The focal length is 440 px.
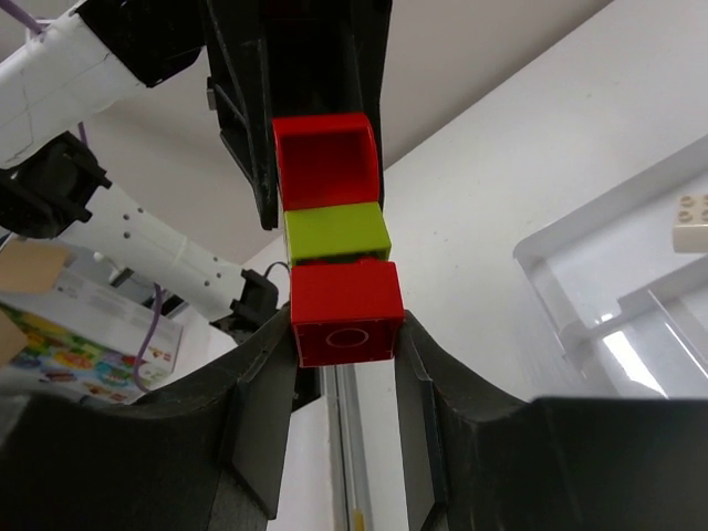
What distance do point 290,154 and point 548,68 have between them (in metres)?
0.631

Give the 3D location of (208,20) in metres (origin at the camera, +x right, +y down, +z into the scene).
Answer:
(-0.062, -0.097, 0.172)

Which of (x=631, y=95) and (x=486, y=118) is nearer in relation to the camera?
(x=631, y=95)

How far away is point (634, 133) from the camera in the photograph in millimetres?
474

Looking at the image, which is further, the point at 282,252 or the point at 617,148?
the point at 282,252

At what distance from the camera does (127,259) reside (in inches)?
18.06

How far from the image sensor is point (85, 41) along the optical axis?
0.879 feet

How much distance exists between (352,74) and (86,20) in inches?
7.81

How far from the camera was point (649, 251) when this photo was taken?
0.392 meters

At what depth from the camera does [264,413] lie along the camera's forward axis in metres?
0.094

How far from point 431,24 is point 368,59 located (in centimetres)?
56.0

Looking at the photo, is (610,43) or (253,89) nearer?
(253,89)

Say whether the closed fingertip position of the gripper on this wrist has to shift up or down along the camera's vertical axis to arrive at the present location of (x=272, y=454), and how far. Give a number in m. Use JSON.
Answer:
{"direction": "down", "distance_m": 0.026}

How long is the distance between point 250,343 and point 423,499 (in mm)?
54

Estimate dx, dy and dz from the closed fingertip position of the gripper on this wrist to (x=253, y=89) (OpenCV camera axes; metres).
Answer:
(-0.033, -0.081, 0.005)

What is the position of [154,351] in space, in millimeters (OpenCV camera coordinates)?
(-411, 174, 846)

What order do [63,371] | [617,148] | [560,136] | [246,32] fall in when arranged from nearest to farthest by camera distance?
[246,32], [617,148], [560,136], [63,371]

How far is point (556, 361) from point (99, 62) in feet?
1.403

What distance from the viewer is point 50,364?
78.8 centimetres

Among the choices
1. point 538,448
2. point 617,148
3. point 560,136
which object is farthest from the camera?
point 560,136

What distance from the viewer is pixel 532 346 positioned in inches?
16.39

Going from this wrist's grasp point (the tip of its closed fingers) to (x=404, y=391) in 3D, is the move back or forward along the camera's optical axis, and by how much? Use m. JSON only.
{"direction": "back", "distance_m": 0.040}

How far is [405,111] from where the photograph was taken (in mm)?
727

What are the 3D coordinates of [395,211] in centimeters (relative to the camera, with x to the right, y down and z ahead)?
(5.0, -7.9, 68.3)

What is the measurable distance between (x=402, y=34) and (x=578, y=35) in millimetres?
258

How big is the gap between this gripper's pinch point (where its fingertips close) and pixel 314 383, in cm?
45.6

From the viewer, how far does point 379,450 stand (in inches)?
18.27
